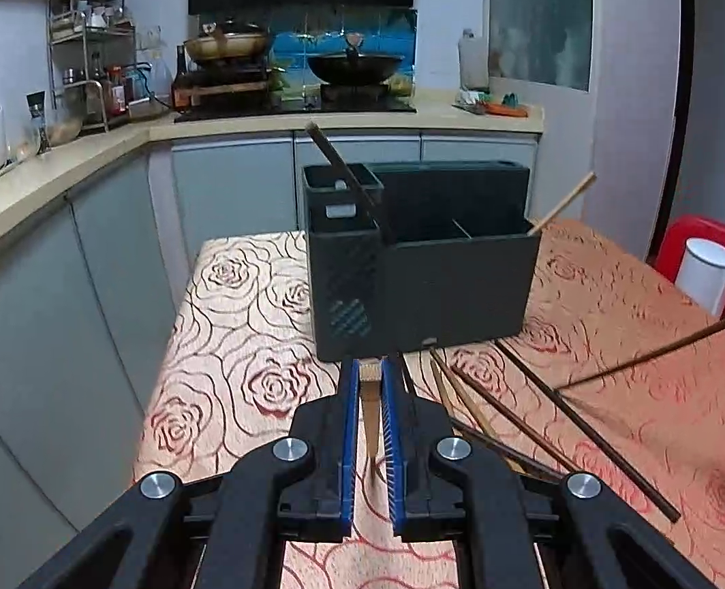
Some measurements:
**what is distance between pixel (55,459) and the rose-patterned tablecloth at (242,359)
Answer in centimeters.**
54

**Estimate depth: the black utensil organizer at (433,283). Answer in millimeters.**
356

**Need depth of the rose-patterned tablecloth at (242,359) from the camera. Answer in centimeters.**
38

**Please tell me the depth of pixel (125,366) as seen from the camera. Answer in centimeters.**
93

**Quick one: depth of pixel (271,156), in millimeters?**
1124

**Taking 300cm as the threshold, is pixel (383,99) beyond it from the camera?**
Nope

